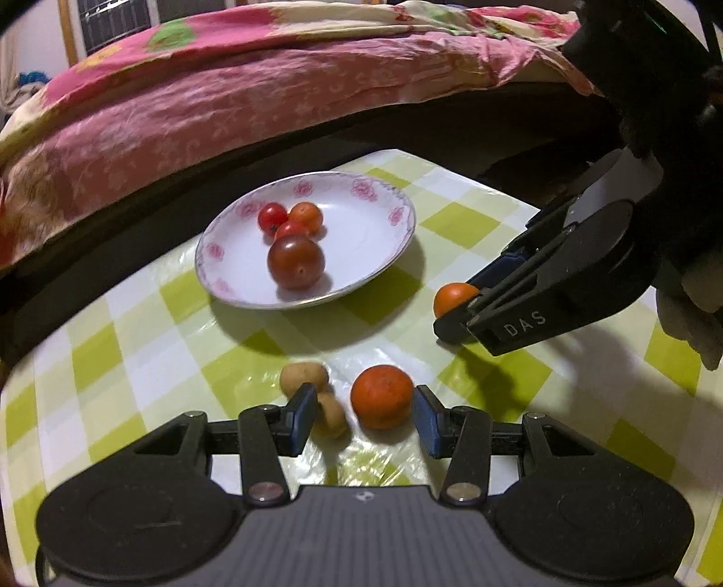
The estimated depth of the mandarin located at x=382, y=397 from the camera is 162 millimeters.
Comparing the dark plum located at x=296, y=262 with the pink floral quilt located at x=225, y=90, the nearer to the camera is the dark plum.
From where the picture was taken, point x=399, y=405 is about 163 millimeters away.
